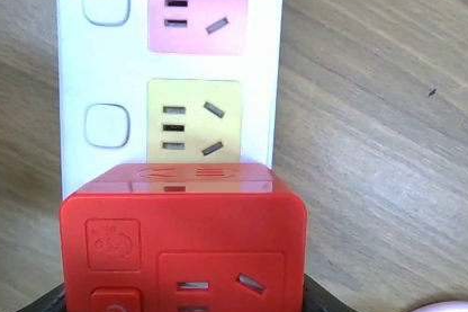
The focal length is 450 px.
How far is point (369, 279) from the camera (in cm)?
20.2
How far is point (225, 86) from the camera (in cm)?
15.5
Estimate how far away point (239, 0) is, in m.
0.148
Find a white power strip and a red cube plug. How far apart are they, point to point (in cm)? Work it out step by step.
White power strip: pixel (107, 63), depth ≈ 15.4 cm
Red cube plug: pixel (185, 252), depth ≈ 10.5 cm
Difference across the image ≈ 6.9 cm
Depth difference = 15.4 - 10.5 = 4.9 cm
Straight-line distance = √(difference across the image² + depth difference²) = √(6.9² + 4.9²) = 8.5 cm
